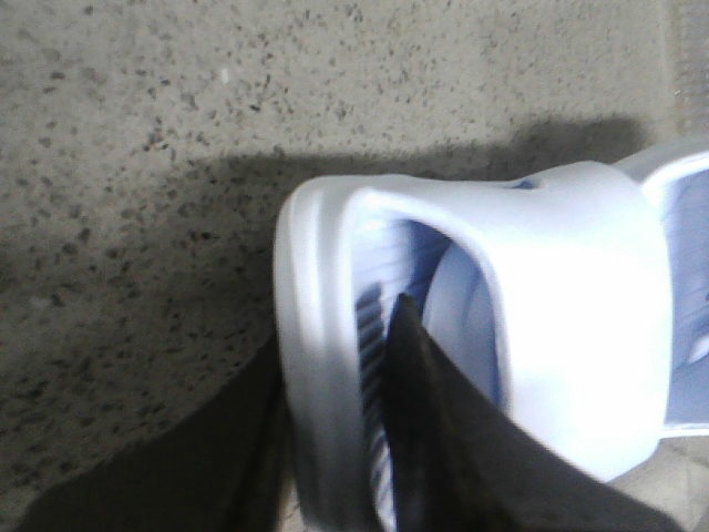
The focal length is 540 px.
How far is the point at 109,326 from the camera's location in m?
0.113

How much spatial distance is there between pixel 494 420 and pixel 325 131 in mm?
99

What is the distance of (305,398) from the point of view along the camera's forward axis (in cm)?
8.7

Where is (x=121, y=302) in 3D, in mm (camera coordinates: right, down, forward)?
(-49, 13, 115)

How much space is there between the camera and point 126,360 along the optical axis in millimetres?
115

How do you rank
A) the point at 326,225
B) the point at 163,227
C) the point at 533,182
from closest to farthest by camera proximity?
the point at 326,225
the point at 163,227
the point at 533,182

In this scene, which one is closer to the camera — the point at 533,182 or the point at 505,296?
the point at 505,296

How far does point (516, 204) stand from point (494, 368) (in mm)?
39

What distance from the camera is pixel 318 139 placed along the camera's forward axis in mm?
151

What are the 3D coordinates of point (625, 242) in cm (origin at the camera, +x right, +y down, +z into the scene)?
(6.5, 0.0, 13.2)

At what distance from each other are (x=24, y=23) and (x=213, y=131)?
4.2cm

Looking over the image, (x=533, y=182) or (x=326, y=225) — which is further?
(x=533, y=182)

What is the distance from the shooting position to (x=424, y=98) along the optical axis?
0.597 ft

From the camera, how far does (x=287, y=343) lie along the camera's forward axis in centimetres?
9.1

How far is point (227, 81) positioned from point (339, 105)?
1.41 inches

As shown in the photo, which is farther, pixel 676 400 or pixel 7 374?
pixel 676 400

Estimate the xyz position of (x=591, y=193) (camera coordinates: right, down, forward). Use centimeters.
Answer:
(5.9, -1.2, 13.8)

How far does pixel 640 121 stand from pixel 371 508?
0.950ft

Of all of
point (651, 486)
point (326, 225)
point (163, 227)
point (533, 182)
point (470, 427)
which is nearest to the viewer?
point (470, 427)

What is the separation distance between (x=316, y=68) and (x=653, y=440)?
0.134 m

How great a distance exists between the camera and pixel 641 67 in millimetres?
312

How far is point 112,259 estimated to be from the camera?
0.113 metres

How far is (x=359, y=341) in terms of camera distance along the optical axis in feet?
0.352
